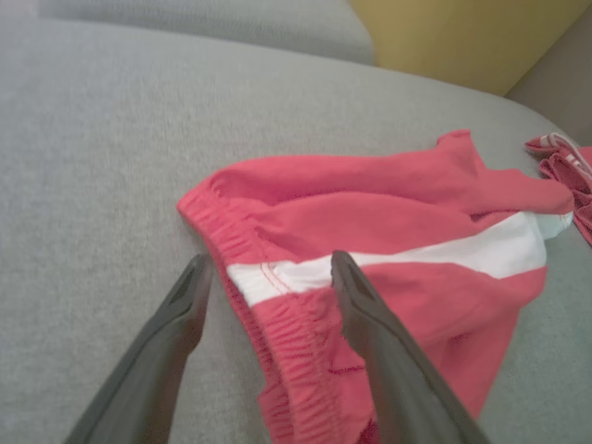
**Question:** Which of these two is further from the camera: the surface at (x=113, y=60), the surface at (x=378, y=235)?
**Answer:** surface at (x=113, y=60)

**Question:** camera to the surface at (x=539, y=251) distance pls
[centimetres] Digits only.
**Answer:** 19.1

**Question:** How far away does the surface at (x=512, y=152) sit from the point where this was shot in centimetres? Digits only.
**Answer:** 36.6

